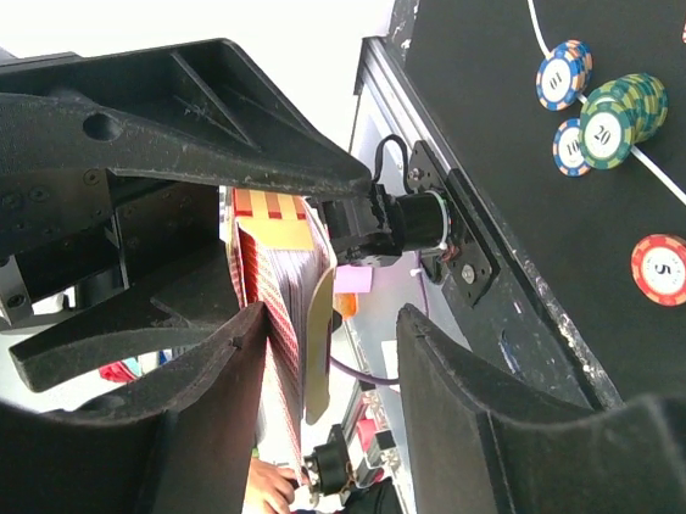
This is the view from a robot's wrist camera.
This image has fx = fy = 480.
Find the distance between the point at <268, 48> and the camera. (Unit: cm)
64.6 cm.

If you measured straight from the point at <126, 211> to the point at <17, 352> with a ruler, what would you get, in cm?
6.3 cm.

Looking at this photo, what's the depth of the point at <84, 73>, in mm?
141 mm.

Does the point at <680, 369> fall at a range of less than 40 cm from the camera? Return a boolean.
True

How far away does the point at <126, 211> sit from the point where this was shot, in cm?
18.3 cm.

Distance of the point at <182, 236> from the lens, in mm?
213 mm.

